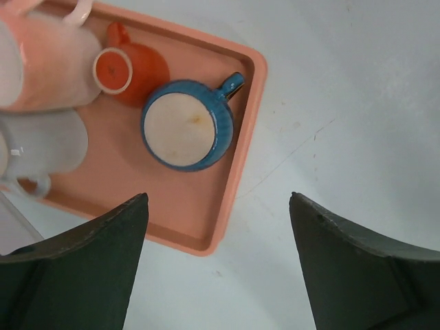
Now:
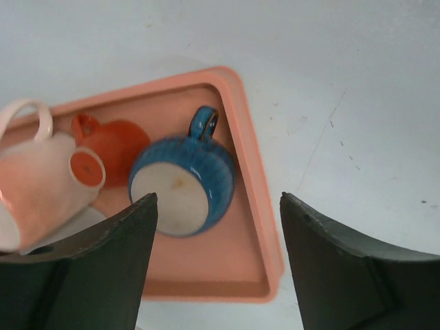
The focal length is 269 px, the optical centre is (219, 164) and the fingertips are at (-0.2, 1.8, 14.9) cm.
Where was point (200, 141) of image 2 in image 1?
[225, 97]
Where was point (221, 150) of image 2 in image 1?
[232, 114]
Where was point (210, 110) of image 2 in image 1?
[242, 78]
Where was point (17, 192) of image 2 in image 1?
[40, 54]
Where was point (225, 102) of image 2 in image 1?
[255, 80]
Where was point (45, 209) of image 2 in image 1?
[51, 85]
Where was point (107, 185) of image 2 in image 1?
[118, 96]
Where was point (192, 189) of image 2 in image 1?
[204, 129]
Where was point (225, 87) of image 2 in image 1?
[261, 69]
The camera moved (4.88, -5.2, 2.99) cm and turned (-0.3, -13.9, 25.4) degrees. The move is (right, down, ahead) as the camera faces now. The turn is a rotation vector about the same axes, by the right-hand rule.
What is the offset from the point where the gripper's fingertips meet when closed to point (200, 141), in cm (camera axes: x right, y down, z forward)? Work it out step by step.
Match in image 1: (225, 97)
Lens distortion: small
Without the rotation = (225, 97) rotated by (0.3, 13.9, -25.4) degrees = (259, 84)
Shift in x = 259 - 200 = 59 px
Pixels from centre = 259 - 219 = 40 px
Depth = (focal length * move right - pixels from centre * move ahead) / shift = (269 * 4.88 - 40 * 2.99) / 59 = (1312.72 - 119.6) / 59 = 1193.12 / 59 = 20.2 cm
Right of the camera = (x - centre x) * depth / focal length = (200 - 219) * 20.2 / 269 = -1.4 cm
Down from the camera = (y - centre y) * depth / focal length = (141 - 164) * 20.2 / 269 = -1.7 cm
From the fingertips = (right, down, depth) - fingertips = (-1.4, -1.7, 20.2) - (-0.2, 1.8, 14.9) = (-1.2, -3.5, 5.3) cm
If I closed now, would that point be between the fingertips? no
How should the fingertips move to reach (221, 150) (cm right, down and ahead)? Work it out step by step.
Match in image 1: (232, 114)
Lens distortion: small
Without the rotation = (232, 114) rotated by (0.3, 13.9, -25.4) degrees = (273, 96)
Shift in y = 96 - 150 = -54 px
Pixels from centre = 96 - 164 = -68 px
Depth = (focal length * move down - pixels from centre * move ahead) / shift = (269 * (-5.2) - (-68) * 2.99) / (-54) = (-1398.8 - (-203.32)) / (-54) = -1195.48 / (-54) = 22.1 cm
Right of the camera = (x - centre x) * depth / focal length = (221 - 219) * 22.1 / 269 = 0.2 cm
Down from the camera = (y - centre y) * depth / focal length = (150 - 164) * 22.1 / 269 = -1.2 cm
From the fingertips = (right, down, depth) - fingertips = (0.2, -1.2, 22.1) - (-0.2, 1.8, 14.9) = (0.4, -3.0, 7.2) cm
If I closed now, would that point be between the fingertips? no
